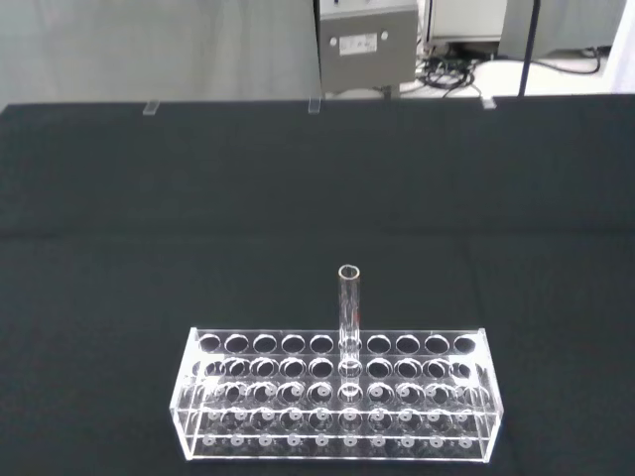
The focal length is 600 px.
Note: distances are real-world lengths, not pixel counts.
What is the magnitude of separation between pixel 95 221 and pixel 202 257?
6.23 inches

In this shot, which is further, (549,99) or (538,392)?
(549,99)

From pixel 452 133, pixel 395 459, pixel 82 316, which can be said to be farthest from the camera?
pixel 452 133

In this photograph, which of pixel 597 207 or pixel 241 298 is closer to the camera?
pixel 241 298

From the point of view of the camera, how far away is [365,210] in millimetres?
755

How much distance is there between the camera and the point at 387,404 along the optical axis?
490mm

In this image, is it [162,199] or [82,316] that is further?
[162,199]

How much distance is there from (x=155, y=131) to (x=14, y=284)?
33.2 centimetres

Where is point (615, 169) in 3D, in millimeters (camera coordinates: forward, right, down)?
(807, 389, -93)

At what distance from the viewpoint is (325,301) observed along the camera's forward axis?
0.639 m

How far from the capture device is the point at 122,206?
773 mm

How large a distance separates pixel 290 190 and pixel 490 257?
0.877ft

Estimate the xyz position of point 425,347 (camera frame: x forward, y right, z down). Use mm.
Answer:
(509, 88, 91)

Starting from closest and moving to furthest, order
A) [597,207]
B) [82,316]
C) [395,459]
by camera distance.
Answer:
[395,459] → [82,316] → [597,207]

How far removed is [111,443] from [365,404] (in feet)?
0.724

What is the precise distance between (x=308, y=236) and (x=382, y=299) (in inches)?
5.24

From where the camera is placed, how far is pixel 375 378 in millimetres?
496

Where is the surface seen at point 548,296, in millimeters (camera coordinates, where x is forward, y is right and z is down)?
(637, 238, 60)

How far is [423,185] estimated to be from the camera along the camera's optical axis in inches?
31.14

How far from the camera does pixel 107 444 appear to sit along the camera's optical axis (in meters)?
0.521

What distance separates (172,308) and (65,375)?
11.8 centimetres

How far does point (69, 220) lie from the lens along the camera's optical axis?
0.755m

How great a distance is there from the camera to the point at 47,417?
0.542 m
